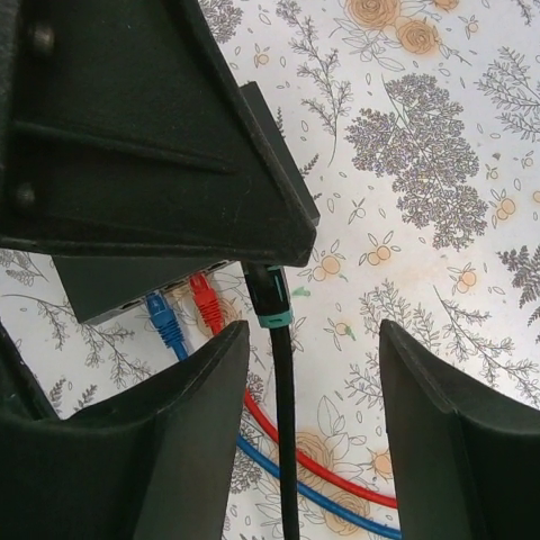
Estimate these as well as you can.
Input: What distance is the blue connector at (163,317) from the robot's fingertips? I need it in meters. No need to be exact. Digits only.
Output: 0.15
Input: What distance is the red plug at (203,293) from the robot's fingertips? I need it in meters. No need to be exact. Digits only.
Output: 0.14
